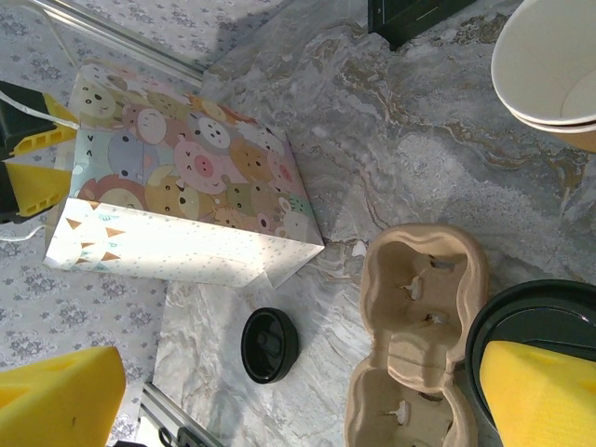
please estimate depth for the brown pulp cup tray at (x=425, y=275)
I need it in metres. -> 0.328 metres.
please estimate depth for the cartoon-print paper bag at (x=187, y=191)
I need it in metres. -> 0.336 metres.
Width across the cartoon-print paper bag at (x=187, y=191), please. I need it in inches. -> 9.9 inches.
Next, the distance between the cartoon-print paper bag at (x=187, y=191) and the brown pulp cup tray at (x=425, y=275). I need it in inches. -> 9.1 inches.
